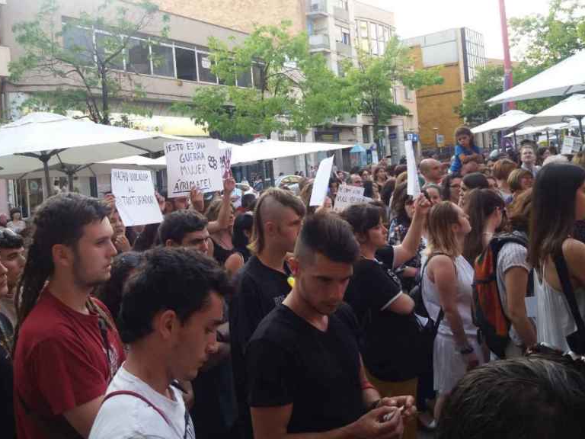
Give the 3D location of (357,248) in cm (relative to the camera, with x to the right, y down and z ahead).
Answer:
(29, 13, 297)

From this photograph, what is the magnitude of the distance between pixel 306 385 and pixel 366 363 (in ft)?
5.91

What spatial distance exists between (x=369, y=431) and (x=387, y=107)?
39.9m

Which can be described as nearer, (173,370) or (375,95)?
(173,370)

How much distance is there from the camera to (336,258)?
287cm

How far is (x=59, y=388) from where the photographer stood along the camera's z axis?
2490 millimetres

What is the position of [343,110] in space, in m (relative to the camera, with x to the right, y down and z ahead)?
(2.45, -5.30, 32.67)

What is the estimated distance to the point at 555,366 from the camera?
138 centimetres

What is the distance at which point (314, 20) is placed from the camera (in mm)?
49245

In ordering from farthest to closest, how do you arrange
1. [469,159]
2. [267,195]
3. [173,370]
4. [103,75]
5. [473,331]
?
1. [103,75]
2. [469,159]
3. [473,331]
4. [267,195]
5. [173,370]

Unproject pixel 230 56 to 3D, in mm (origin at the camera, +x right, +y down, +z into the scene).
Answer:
(-2592, -6784, 27926)

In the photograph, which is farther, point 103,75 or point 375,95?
point 375,95

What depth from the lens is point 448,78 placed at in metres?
71.2

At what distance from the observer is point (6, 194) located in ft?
82.6

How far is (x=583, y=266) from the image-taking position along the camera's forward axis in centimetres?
343

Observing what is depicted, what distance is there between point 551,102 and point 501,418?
42940mm

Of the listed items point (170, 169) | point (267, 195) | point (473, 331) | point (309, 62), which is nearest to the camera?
point (267, 195)

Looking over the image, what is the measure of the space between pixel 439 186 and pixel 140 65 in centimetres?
2583

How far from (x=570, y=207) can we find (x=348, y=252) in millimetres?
1452

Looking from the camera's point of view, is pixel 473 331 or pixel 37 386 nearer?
pixel 37 386

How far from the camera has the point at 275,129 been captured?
27945 millimetres

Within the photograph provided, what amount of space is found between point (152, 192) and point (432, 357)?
3.12 metres

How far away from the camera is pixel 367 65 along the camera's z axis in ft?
138
